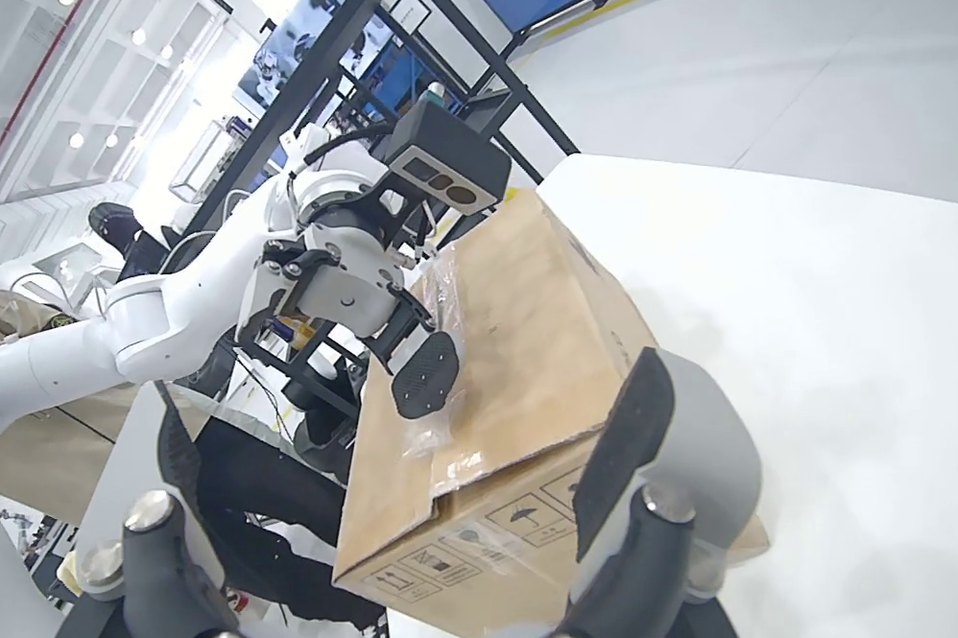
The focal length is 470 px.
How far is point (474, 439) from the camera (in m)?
0.282
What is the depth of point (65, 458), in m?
0.800
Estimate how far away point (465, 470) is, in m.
0.271
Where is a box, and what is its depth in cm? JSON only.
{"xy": [463, 536], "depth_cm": 27.8}
